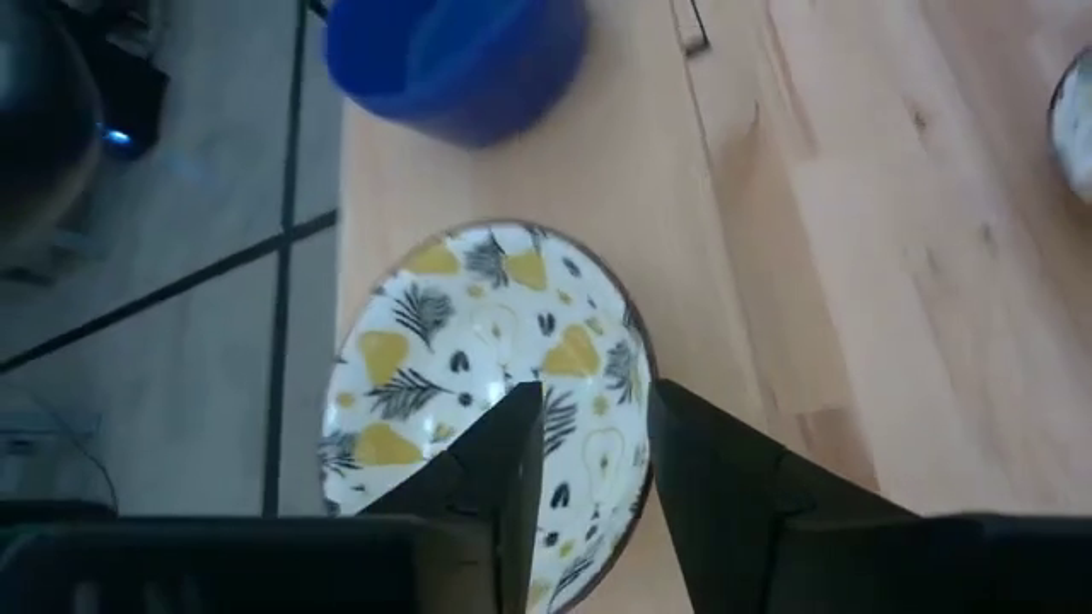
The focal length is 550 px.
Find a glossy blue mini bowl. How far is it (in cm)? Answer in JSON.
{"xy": [456, 67], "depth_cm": 20.1}
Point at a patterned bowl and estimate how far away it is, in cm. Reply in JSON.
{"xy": [422, 369], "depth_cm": 20.2}
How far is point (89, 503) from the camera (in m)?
2.359
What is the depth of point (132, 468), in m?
2.263
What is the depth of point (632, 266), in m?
0.212
